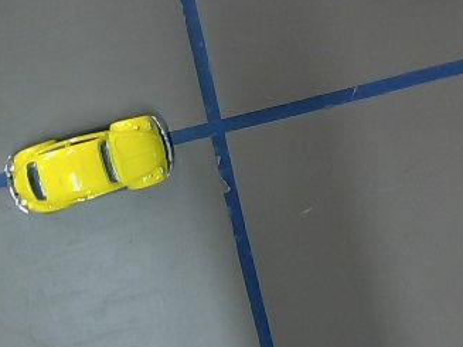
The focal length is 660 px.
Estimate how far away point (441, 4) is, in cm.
45.7
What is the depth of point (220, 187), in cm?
47.5
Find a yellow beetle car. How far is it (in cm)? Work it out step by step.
Pixel: (53, 174)
Endpoints: (8, 187), (170, 144)
Span in the image = √((170 − 8)² + (187 − 144)²) = 168 px
Actual span ≈ 11.5 cm
Depth = focal length × actual span ÷ span in the image = 660 × 11.5 ÷ 168 = 45.2 cm
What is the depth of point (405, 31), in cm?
45.9
